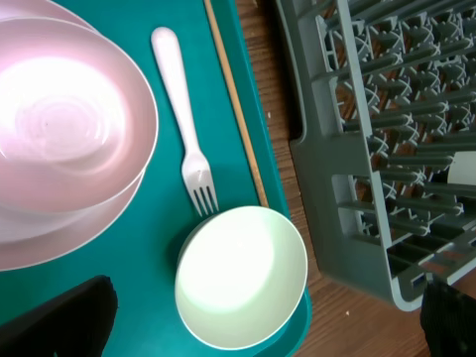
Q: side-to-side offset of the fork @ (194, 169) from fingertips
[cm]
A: left by 6.5
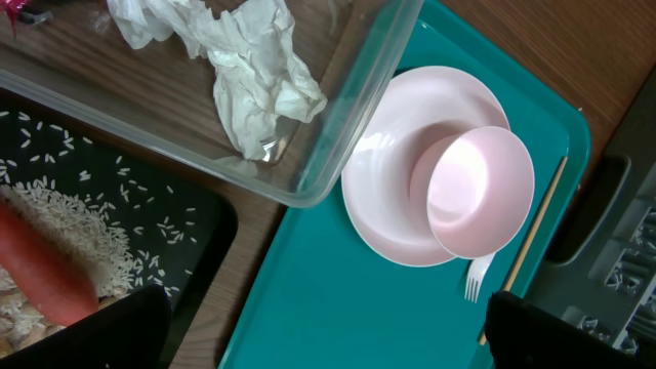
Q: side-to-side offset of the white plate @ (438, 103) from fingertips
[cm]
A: right by 10.4
